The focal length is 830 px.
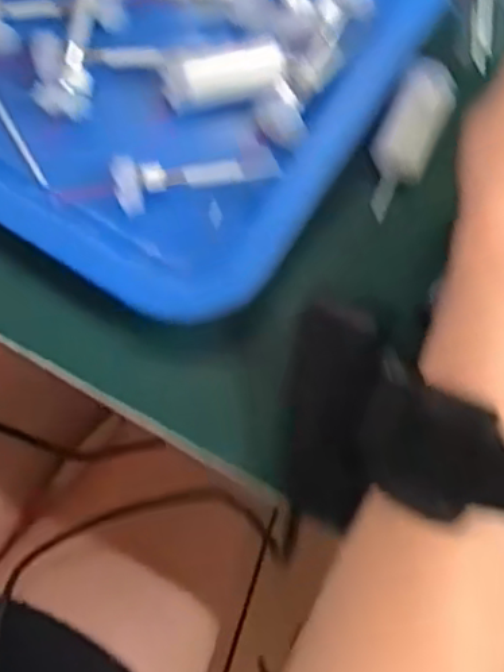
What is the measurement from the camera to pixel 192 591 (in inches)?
20.98

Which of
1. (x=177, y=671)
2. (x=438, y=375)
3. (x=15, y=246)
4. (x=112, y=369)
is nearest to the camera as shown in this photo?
(x=438, y=375)

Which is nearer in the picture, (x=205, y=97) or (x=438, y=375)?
(x=438, y=375)

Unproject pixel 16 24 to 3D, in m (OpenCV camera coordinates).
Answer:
(-0.097, -0.128, 0.332)

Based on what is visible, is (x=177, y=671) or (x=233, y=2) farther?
(x=177, y=671)

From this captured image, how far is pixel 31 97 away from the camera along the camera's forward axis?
33.4 cm

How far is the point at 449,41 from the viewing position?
14.27 inches

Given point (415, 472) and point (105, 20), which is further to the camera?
point (105, 20)

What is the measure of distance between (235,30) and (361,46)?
54mm

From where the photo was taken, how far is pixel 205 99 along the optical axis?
33.1 cm

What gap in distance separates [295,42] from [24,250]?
0.138m

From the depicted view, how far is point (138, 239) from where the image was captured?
32.2cm

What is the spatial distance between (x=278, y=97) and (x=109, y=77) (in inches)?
2.73

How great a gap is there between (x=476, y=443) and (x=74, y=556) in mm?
346

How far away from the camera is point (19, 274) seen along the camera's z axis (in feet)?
1.087

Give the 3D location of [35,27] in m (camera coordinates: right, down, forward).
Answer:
(-0.089, -0.127, 0.332)

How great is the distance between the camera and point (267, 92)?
1.087ft

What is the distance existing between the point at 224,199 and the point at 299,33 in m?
0.077

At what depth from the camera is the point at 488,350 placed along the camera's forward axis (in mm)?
238

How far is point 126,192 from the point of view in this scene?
322 mm

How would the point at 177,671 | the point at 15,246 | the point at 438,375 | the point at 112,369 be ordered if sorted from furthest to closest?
the point at 177,671 > the point at 112,369 > the point at 15,246 > the point at 438,375

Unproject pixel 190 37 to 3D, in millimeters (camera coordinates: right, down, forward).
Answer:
(-27, -130, 351)

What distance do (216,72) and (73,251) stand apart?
0.092 meters
